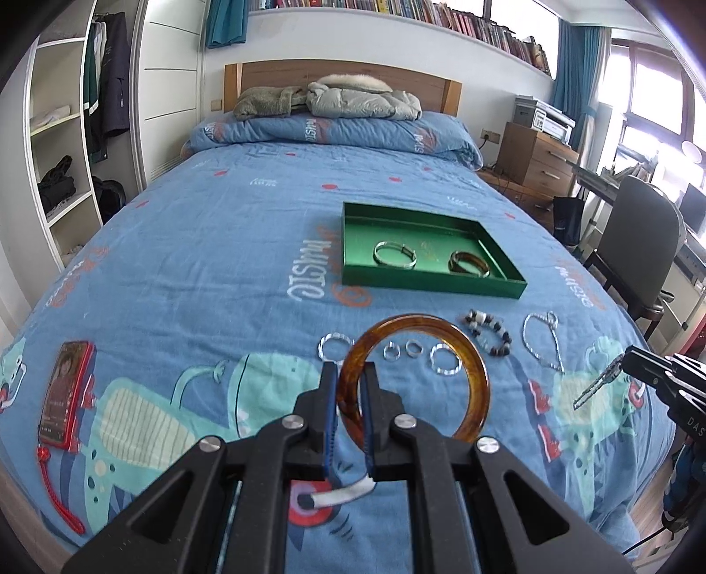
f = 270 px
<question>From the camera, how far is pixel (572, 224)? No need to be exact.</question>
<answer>approximately 132 centimetres</answer>
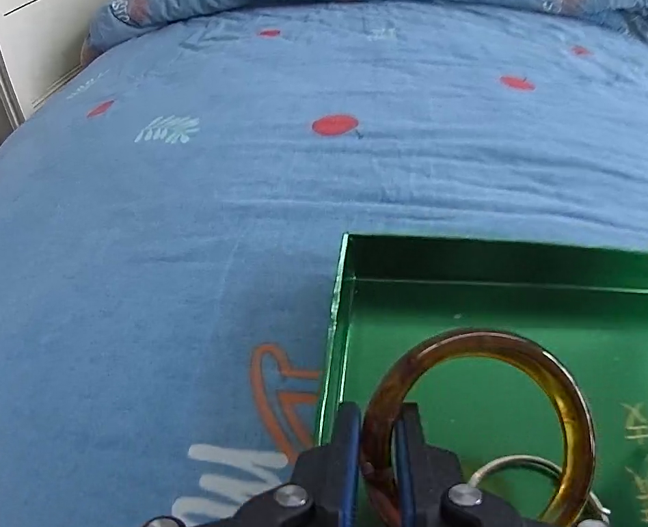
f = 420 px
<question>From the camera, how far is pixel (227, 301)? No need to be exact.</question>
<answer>approximately 23 centimetres</answer>
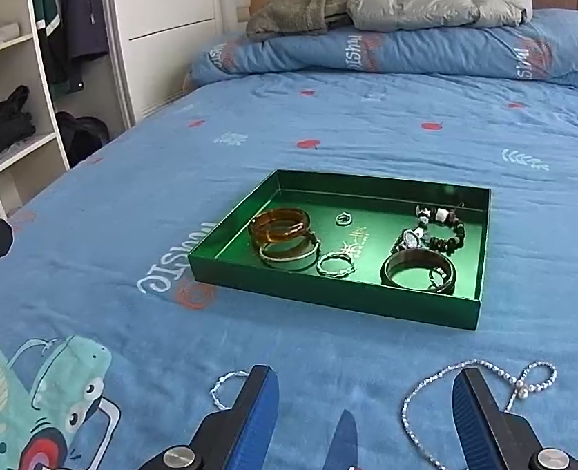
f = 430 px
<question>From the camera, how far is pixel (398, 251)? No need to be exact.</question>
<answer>approximately 43 centimetres</answer>
